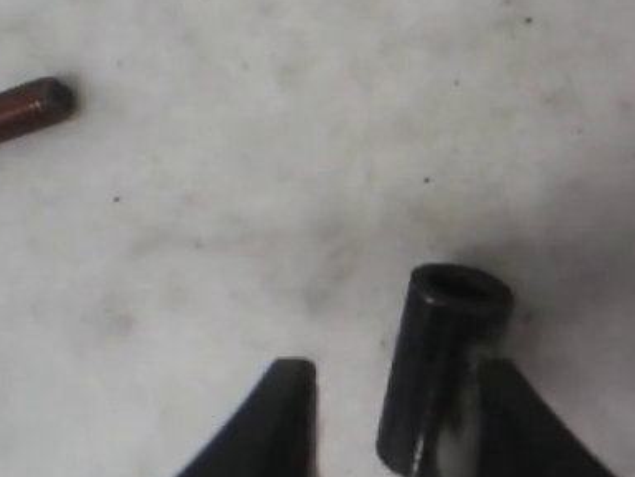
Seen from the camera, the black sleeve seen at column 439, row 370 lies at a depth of 0.13 m.
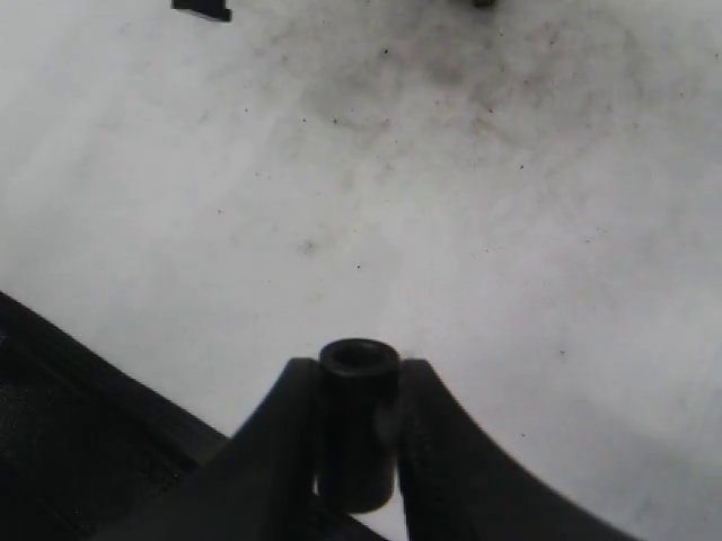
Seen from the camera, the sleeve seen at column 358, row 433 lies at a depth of 0.11 m.
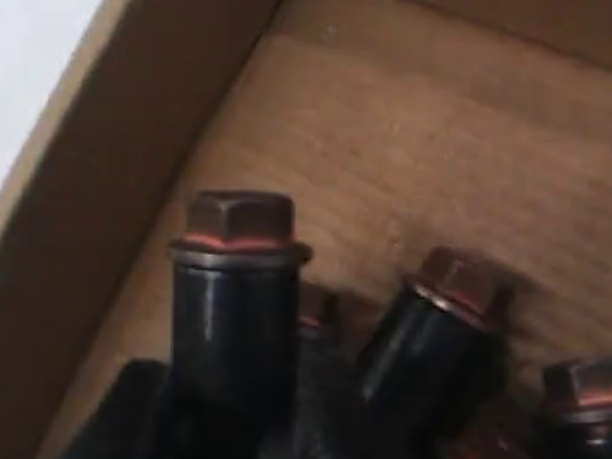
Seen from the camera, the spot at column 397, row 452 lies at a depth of 0.09 m.
